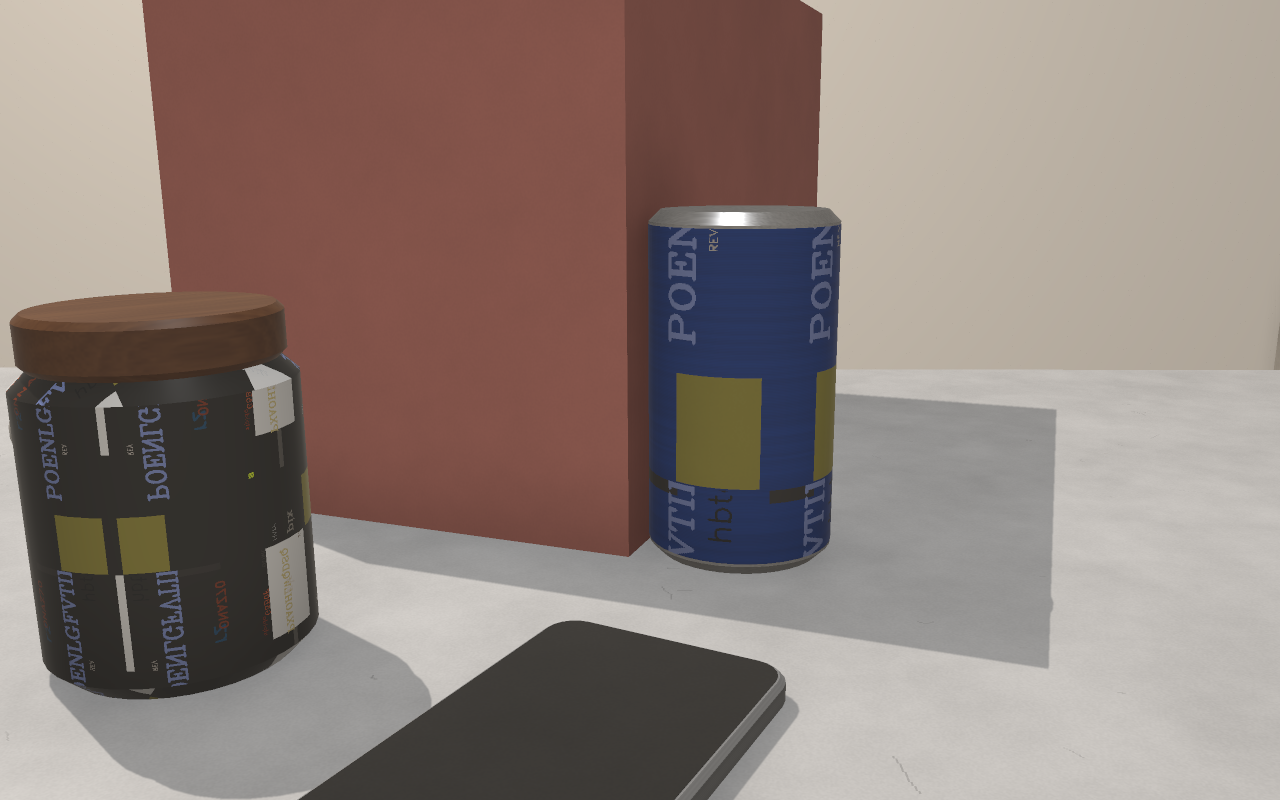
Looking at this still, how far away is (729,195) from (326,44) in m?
0.176

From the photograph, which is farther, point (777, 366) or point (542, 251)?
point (542, 251)

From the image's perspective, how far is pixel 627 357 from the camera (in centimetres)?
36.2

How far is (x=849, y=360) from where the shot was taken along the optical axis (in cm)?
387.5

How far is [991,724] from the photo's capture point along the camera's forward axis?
0.264 meters

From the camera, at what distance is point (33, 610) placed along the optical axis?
33.5cm

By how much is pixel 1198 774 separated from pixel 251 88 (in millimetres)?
373

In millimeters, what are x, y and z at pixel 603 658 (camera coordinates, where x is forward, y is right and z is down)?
(283, -10, 69)

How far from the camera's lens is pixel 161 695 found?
0.277 m

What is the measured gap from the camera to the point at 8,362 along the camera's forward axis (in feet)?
12.111

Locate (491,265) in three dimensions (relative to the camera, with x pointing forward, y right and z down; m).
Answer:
(0.374, -0.053, -0.048)

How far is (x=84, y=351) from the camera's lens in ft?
0.838

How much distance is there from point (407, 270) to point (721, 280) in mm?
122

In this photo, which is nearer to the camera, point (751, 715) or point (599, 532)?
point (751, 715)

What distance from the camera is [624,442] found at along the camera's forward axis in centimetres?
36.9

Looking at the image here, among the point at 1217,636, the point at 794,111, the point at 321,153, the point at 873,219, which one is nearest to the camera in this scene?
the point at 1217,636

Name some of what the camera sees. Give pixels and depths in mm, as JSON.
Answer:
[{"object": "can", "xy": [742, 384], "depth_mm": 343}]

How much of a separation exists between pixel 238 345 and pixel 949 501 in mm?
291
